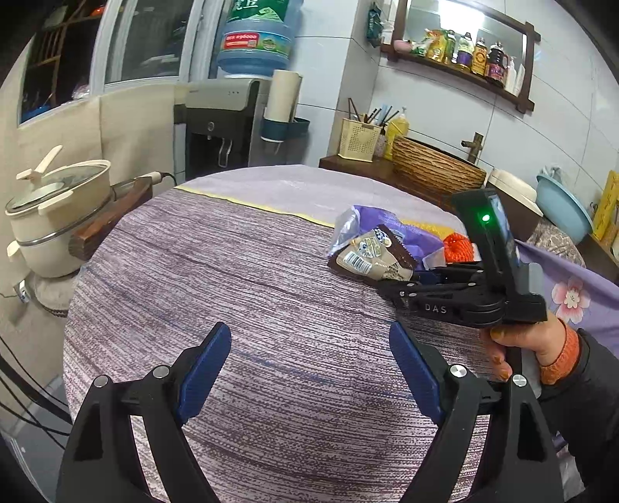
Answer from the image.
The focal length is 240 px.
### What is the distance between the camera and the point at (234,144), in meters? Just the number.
0.663

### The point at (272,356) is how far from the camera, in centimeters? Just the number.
18.7

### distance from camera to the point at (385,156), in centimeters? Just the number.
99.5

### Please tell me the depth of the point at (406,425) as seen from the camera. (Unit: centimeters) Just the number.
14.9

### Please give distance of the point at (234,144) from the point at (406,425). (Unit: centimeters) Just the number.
78.7

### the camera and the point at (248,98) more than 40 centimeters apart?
Yep.

